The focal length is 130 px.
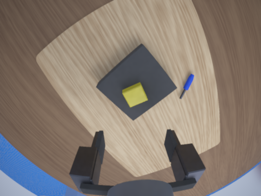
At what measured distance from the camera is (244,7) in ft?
0.42

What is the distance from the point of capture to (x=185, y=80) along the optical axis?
189 mm

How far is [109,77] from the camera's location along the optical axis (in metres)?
0.16

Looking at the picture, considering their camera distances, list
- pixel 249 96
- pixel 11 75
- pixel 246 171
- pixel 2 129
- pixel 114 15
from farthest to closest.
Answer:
pixel 246 171, pixel 2 129, pixel 249 96, pixel 11 75, pixel 114 15

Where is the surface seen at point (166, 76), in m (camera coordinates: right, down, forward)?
(0.047, -0.028, 0.164)

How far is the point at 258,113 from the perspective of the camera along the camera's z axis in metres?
0.24

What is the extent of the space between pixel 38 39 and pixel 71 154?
9.90 inches

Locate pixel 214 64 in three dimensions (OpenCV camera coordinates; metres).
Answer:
(0.135, -0.055, 0.178)

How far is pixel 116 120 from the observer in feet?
0.72

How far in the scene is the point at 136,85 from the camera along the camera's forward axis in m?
0.16

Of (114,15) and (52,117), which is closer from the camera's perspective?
(114,15)

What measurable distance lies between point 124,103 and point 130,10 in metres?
0.12

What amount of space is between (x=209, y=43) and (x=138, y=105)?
144 mm

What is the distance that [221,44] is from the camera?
0.16 m

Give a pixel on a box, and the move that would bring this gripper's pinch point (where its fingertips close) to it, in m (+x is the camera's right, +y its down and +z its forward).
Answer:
(134, 74), offset (-0.001, -0.080, 0.000)

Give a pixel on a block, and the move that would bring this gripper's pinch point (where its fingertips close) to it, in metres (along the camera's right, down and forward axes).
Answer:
(134,95), offset (-0.001, -0.055, 0.000)

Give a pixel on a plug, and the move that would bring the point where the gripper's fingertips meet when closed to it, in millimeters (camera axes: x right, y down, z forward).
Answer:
(187,85), offset (79, -71, 23)

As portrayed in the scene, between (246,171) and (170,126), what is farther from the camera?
(246,171)

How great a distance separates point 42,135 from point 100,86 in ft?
0.65

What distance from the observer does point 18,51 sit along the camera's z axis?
0.504ft
